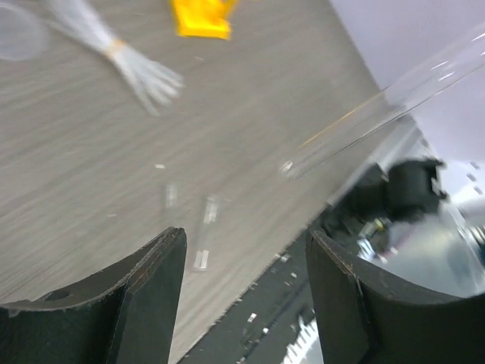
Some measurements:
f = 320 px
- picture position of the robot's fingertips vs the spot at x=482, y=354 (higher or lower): higher
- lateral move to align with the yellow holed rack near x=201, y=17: left by 2.5 inches
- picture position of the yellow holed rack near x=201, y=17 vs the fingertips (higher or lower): higher
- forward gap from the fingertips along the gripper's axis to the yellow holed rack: 15.6 inches
